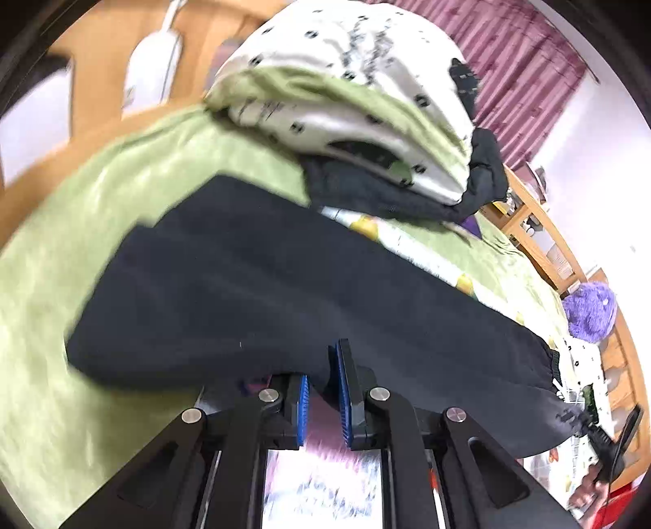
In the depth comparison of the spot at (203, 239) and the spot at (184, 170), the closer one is the spot at (203, 239).
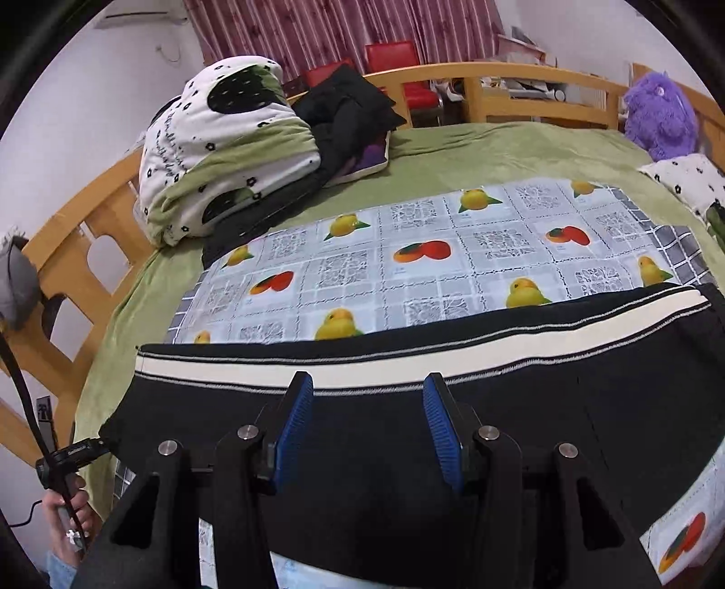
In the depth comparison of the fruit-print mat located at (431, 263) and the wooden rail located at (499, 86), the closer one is the fruit-print mat.
